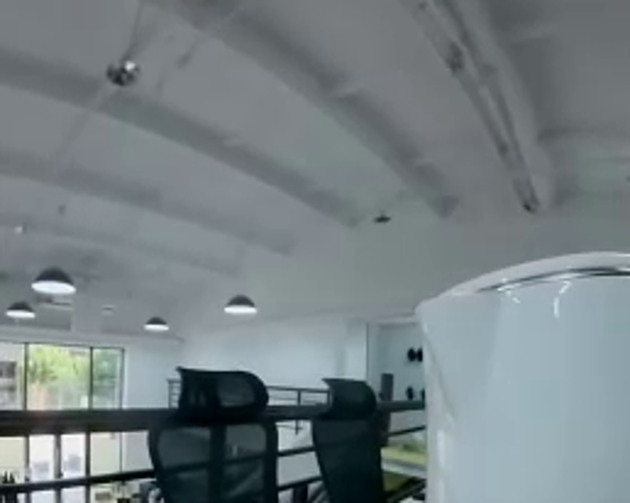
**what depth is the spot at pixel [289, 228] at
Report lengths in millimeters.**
6231 millimeters

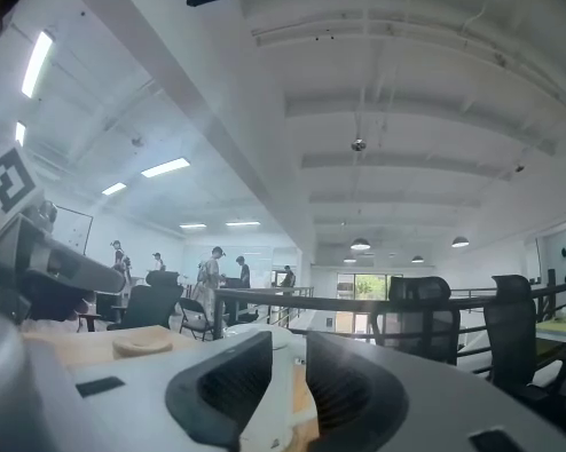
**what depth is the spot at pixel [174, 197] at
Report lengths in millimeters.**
5157 millimeters

